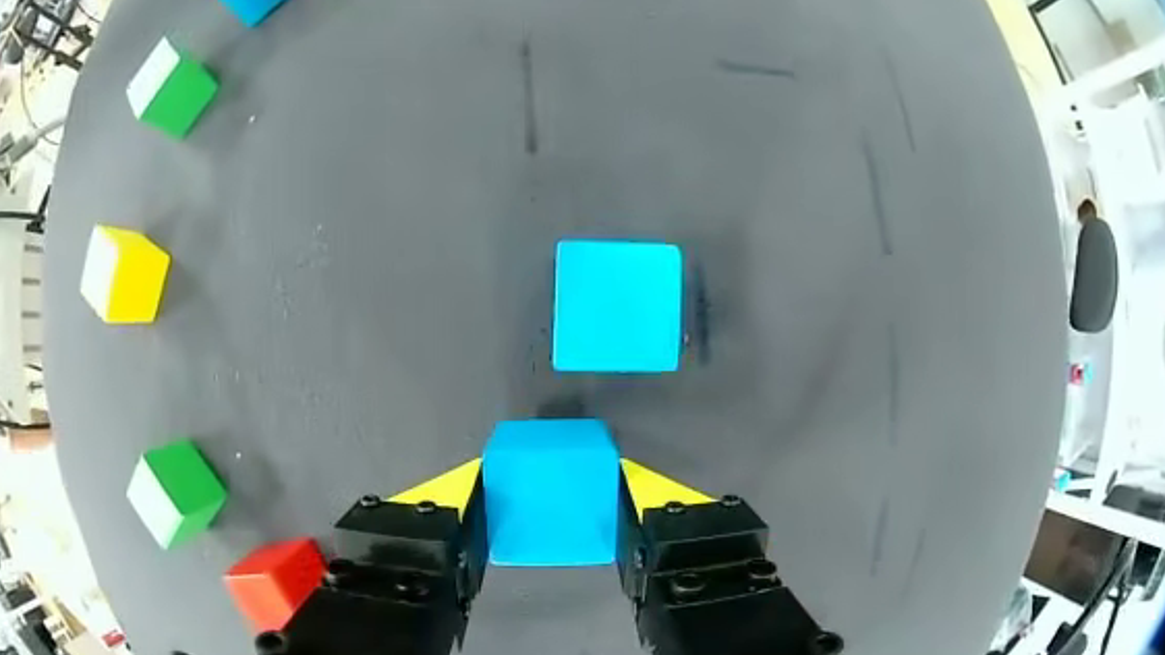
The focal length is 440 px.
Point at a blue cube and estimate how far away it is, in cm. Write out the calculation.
Location: (616, 289)
Opposite edges: (617, 241), (617, 372)
Size in pixels = 372 - 241 = 131 px
Physical size ~ 3.0 cm
Distance from the camera = focal length * physical size / size in pixels = 440 * 3.0 / 131 = 10.1 cm
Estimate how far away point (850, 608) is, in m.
0.127
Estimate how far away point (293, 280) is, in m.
0.126
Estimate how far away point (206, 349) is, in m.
0.125
